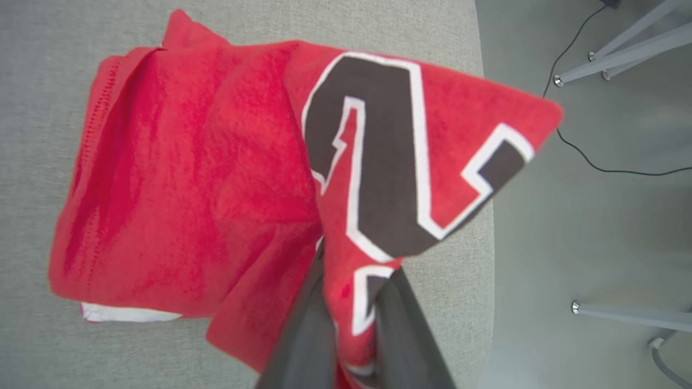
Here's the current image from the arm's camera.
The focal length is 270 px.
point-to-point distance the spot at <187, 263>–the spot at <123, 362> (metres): 0.088
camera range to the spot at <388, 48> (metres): 0.229
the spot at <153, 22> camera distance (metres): 0.176
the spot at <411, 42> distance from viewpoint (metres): 0.238
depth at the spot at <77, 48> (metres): 0.162
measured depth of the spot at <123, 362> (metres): 0.163
